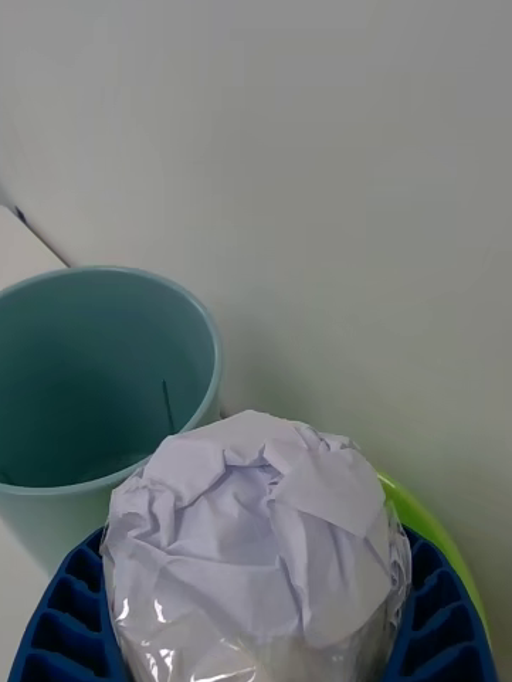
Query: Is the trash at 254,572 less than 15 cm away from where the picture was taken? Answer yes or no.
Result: yes
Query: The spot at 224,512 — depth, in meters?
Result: 0.099 m
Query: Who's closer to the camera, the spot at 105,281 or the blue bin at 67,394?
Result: the spot at 105,281
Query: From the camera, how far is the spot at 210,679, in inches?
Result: 3.3 in
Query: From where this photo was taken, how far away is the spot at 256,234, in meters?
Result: 0.381 m
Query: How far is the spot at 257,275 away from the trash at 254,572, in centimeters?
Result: 32.3 cm
